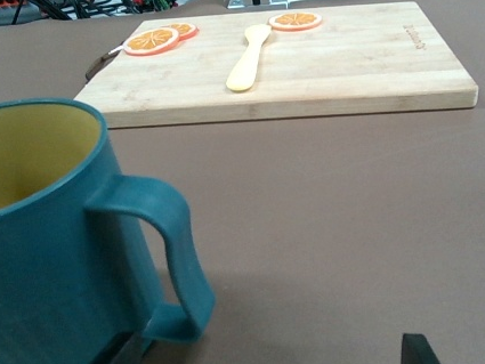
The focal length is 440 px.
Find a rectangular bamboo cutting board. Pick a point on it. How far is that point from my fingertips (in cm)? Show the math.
Where the fingertips would meet: at (271, 359), depth ≈ 16.4 cm
Rectangular bamboo cutting board: at (376, 58), depth ≈ 39.3 cm
Forward = object depth - fingertip depth = 39.3 - 16.4 = 22.9 cm
Right of the fingertips ≈ 7.9 cm
Down from the fingertips ≈ -18.1 cm
Distance = √(forward² + right² + down²) = √(22.9² + 7.9² + (-18.1)²) = 30.2 cm
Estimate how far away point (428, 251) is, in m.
0.231
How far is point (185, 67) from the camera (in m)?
0.406
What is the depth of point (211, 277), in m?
0.226
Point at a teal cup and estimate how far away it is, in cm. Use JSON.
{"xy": [42, 272], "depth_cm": 13.9}
